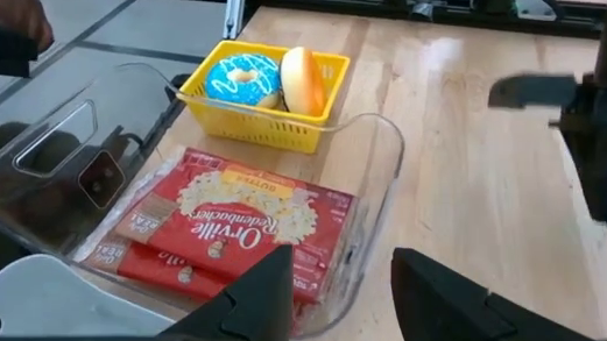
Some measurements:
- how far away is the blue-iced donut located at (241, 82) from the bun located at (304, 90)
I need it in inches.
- 2.6 inches.
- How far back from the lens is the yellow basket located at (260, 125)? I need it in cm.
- 36.7 centimetres.
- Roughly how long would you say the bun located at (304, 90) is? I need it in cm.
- 6.7 centimetres.
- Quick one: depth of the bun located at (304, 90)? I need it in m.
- 0.359 metres.
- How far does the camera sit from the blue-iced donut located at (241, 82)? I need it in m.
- 0.375 metres.
